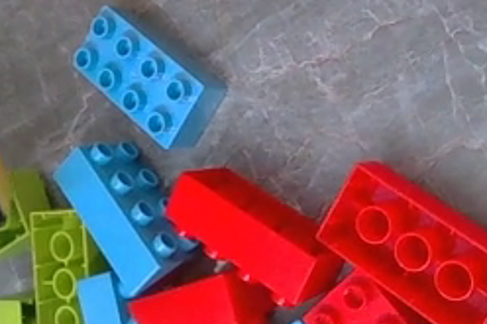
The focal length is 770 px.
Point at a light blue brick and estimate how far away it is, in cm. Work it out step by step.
Position in the image: (107, 183)
Edge pixels: (87, 146), (164, 276)
Span in the image = sqrt((164 - 87)^2 + (276 - 146)^2) = 151 px
Real span ≈ 6.4 cm
Depth = focal length * real span / span in the image = 770 * 6.4 / 151 = 32.6 cm
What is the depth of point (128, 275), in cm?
30.3
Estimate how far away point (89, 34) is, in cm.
33.5
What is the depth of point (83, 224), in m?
0.32
